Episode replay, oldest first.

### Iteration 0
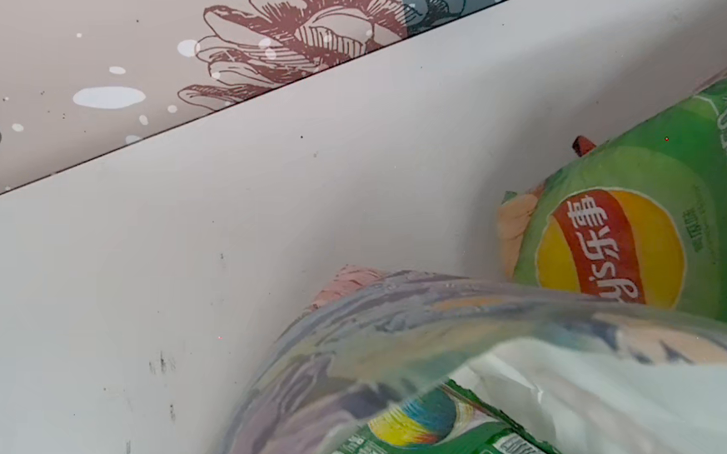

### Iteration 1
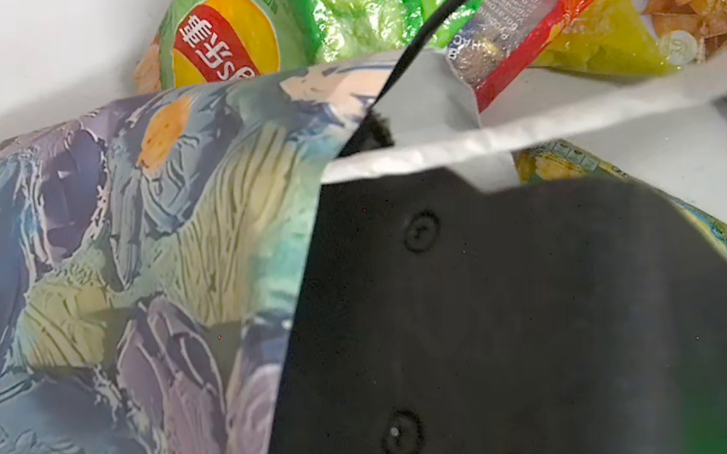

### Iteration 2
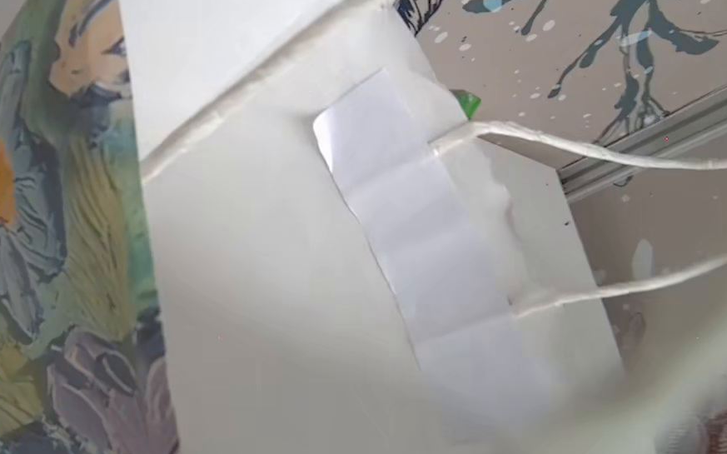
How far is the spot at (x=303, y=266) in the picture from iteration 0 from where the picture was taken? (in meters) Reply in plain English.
The range from the camera to the spot at (x=303, y=266) in the picture from iteration 0 is 0.438 m.
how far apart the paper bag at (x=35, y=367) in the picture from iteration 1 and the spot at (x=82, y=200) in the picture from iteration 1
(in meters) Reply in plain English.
The spot at (x=82, y=200) in the picture from iteration 1 lies at a distance from the paper bag at (x=35, y=367) in the picture from iteration 1 of about 0.040 m.
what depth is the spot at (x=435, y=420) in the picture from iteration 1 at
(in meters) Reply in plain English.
Seen from the camera, the spot at (x=435, y=420) in the picture from iteration 1 lies at a depth of 0.081 m.
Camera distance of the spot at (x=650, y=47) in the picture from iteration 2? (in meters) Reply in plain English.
The camera sees the spot at (x=650, y=47) in the picture from iteration 2 at a depth of 0.761 m.
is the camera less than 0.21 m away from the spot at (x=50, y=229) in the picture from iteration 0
No.
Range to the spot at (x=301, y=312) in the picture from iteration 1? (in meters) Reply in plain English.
The spot at (x=301, y=312) in the picture from iteration 1 appears at a camera distance of 0.101 m.
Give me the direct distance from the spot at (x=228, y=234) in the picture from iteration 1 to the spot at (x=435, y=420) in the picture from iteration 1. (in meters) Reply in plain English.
Measured in 3D, the distance from the spot at (x=228, y=234) in the picture from iteration 1 to the spot at (x=435, y=420) in the picture from iteration 1 is 0.047 m.
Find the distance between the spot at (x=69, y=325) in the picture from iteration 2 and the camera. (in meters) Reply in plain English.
The spot at (x=69, y=325) in the picture from iteration 2 sits 0.112 m from the camera.
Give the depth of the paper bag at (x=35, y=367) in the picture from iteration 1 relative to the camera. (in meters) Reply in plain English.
Looking through the camera, the paper bag at (x=35, y=367) in the picture from iteration 1 is about 0.122 m away.
